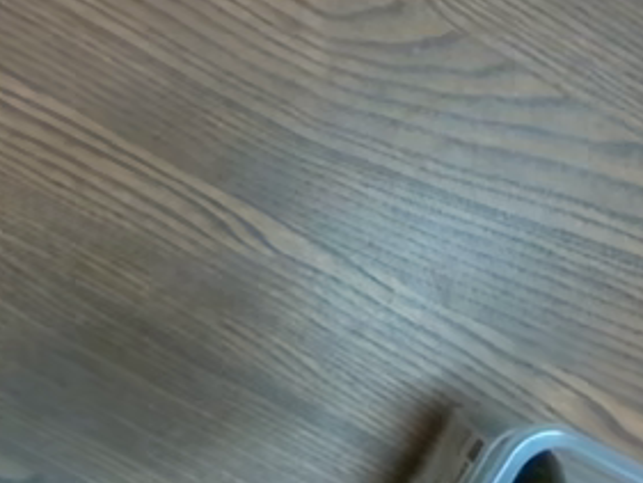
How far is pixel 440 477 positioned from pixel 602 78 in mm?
213

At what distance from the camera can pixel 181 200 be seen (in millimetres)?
353

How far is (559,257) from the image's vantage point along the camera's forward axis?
37.3 cm

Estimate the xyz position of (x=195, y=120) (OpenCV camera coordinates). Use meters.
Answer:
(-0.060, -0.056, 0.354)

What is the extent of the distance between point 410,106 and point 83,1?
160mm

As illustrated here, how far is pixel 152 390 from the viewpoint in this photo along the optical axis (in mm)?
350

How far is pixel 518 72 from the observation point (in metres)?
0.372

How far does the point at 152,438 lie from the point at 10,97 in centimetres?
17.3

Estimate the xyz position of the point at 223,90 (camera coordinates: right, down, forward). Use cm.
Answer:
(-4.7, -7.0, 35.6)

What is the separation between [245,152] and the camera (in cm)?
35.7

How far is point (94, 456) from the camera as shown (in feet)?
1.138

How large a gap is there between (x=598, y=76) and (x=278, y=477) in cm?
25.2

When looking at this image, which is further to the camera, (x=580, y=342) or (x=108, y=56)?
(x=580, y=342)

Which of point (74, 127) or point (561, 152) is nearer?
point (74, 127)

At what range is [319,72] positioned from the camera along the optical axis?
0.361 metres

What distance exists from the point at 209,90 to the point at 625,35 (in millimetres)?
206

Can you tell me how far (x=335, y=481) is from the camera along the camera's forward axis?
35.9cm

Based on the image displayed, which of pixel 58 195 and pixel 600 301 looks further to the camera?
pixel 600 301

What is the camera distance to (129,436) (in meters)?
0.349

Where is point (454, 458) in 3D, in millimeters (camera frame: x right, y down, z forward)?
(66, 109, 366)

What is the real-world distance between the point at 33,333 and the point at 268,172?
0.442ft
